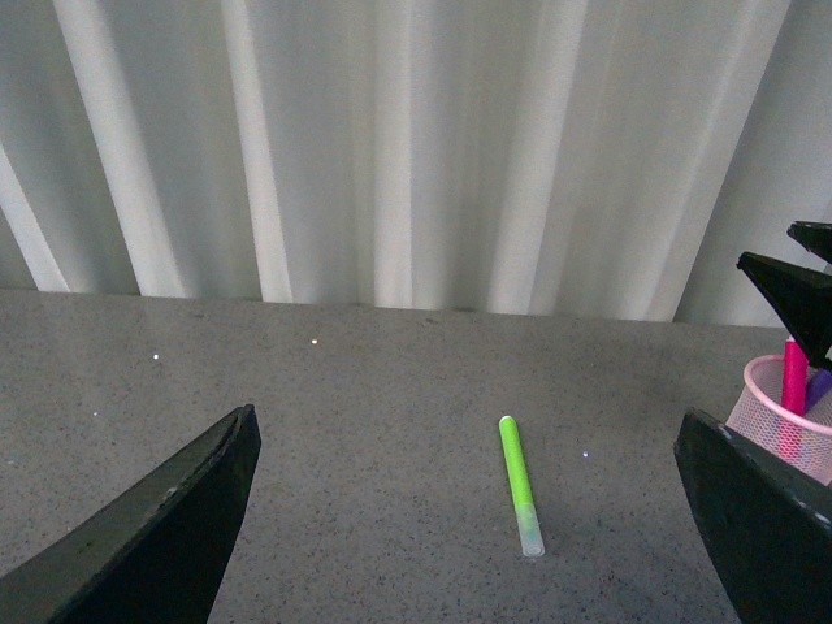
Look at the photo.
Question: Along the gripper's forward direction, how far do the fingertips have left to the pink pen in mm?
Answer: 222

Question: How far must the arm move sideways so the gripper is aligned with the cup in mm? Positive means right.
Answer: +247

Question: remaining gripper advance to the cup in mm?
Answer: 210

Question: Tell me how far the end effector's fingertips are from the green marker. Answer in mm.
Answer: 337

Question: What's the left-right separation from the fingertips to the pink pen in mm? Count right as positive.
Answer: +264

